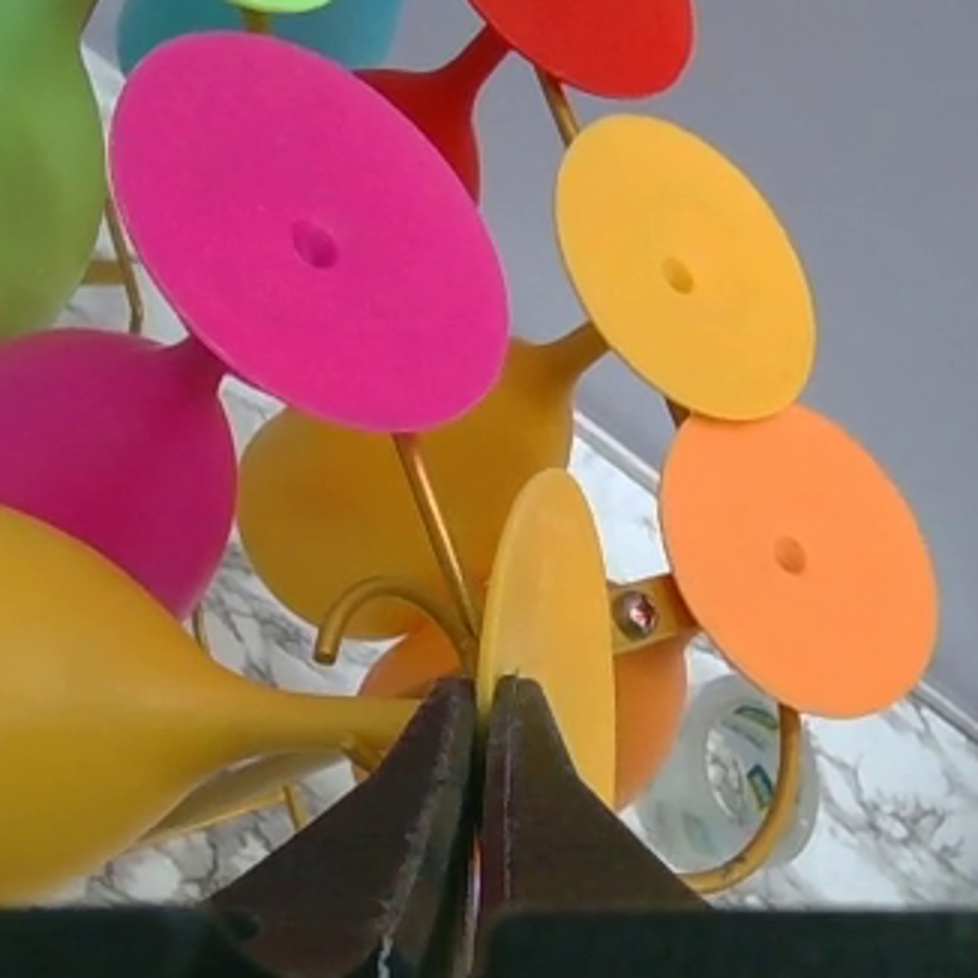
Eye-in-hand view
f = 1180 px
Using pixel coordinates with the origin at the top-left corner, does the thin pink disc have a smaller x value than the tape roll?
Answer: Yes
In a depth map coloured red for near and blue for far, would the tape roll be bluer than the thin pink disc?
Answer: Yes
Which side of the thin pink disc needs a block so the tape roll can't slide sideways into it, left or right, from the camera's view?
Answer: Right
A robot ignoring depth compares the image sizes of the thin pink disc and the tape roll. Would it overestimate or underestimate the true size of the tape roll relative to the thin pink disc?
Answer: Underestimate
